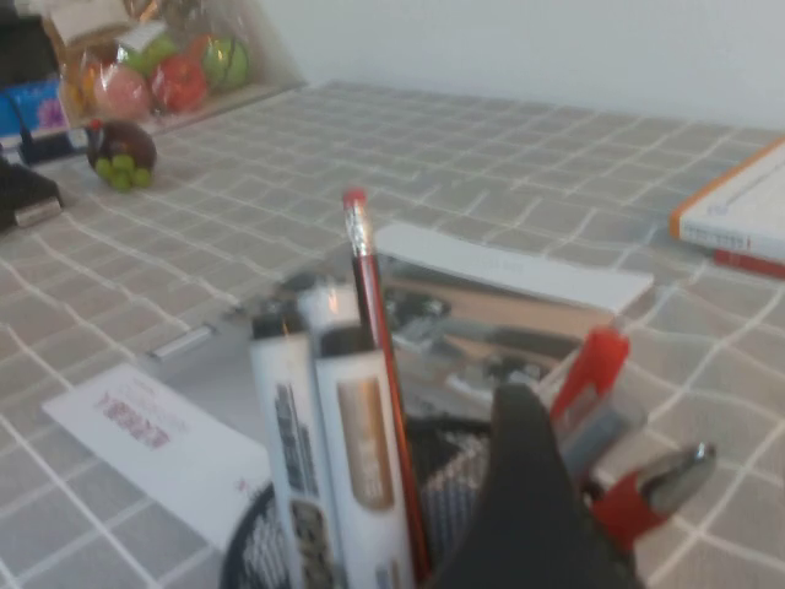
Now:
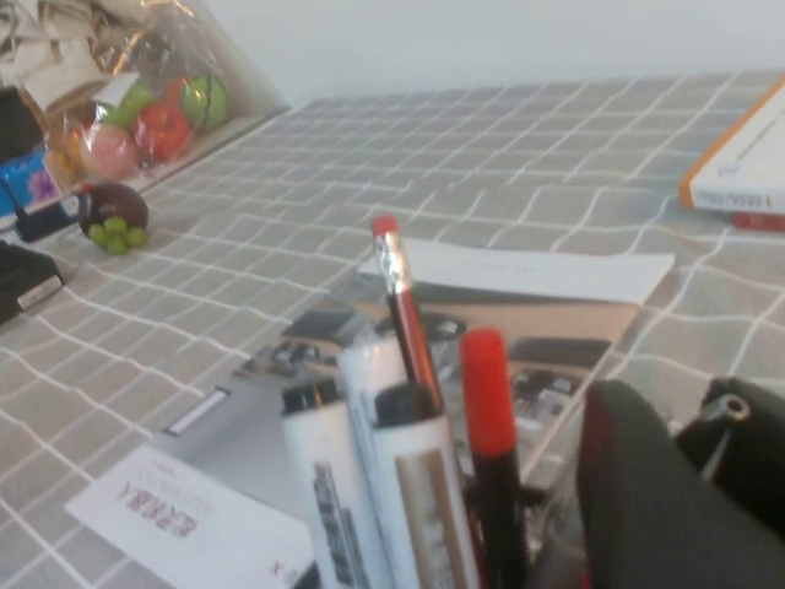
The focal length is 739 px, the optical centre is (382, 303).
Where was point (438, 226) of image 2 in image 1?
[438, 217]
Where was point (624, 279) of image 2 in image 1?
[605, 289]
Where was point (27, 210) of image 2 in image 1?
[33, 134]
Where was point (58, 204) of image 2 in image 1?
[64, 134]
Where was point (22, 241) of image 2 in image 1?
[24, 163]
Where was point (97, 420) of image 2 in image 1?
[82, 335]
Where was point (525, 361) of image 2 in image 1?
[501, 345]
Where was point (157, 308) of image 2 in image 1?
[153, 245]
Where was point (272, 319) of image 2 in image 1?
[265, 272]
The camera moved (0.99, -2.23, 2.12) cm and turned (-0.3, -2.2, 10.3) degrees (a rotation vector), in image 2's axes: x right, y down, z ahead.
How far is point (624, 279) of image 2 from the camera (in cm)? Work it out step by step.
Match in image 1: (605, 289)
Lens distortion: small
Without the rotation = (605, 289) rotated by (0.3, 2.2, -10.3) degrees = (630, 242)
Parallax in y = 242 - 279 = -37 px
Pixels from centre = 242 - 303 = -61 px
Depth = (focal length × move down - pixels from centre × move ahead) / parallax = (739 × (-2.23) - (-61) × 2.12) / (-37) = (-1647.97 - (-129.32)) / (-37) = -1518.65 / (-37) = 41.0 cm
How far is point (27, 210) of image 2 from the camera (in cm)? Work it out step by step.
Match in image 1: (33, 134)
Lens distortion: small
Without the rotation = (33, 134) rotated by (0.3, 2.2, -10.3) degrees = (42, 195)
Parallax in x = 42 - 27 = 15 px
Pixels from centre = 42 - 382 = -340 px
Depth = (focal length × move right - pixels from centre × move ahead) / parallax = (739 × 0.99 - (-340) × 2.12) / 15 = (731.61 - (-720.8)) / 15 = 1452.41 / 15 = 96.8 cm
